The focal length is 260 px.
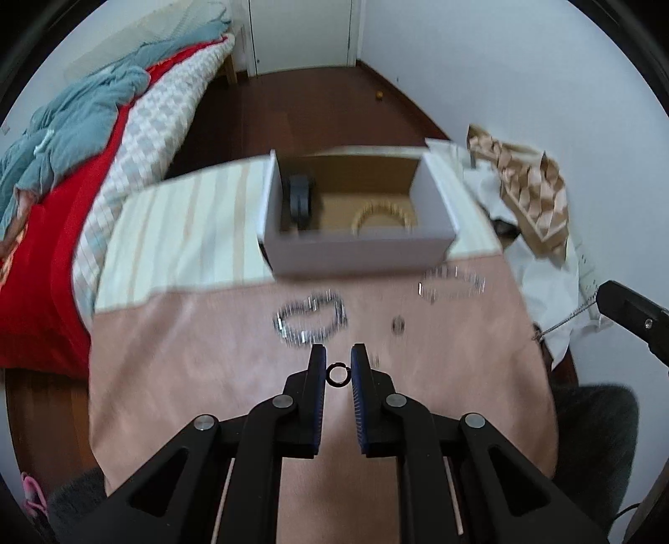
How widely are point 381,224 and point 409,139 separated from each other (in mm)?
1104

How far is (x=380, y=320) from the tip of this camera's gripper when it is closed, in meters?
0.128

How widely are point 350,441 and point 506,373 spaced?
18.3 centimetres

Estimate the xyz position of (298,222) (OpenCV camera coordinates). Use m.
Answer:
(-0.038, -0.062, 0.252)

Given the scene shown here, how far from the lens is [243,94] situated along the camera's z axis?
1.340 metres

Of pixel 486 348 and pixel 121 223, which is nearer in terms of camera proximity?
pixel 486 348

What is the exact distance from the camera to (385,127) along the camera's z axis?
3.792 feet

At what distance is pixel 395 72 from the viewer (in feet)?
4.031

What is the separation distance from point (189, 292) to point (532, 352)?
0.406 m

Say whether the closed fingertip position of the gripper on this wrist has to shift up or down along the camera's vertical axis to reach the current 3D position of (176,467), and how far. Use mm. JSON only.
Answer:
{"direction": "down", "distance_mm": 18}

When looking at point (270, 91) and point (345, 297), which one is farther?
point (270, 91)

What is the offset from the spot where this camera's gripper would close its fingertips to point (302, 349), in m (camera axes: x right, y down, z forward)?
(-0.032, 0.027, 0.104)

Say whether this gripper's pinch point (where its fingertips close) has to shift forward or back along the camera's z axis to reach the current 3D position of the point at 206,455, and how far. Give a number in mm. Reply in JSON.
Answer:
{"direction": "back", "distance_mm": 78}

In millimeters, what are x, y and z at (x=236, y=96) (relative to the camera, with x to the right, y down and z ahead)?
(-693, -1294, 1326)

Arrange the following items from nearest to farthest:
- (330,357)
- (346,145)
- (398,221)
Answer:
(330,357) < (398,221) < (346,145)

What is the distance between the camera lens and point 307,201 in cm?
24.9

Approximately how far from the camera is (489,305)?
0.859 ft

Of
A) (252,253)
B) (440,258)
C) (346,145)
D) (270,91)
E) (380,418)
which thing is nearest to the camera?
(380,418)

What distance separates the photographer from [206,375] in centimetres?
21.6

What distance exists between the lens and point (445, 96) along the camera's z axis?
91.3 cm

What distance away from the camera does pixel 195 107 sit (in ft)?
1.760

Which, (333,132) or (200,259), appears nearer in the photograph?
(200,259)

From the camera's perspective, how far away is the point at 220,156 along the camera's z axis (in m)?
1.008

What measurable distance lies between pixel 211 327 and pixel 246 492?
223mm

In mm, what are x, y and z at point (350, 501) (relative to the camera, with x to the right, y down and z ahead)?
(12, 199, 172)

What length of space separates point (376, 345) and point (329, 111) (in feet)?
4.619

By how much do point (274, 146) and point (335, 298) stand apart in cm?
105.8
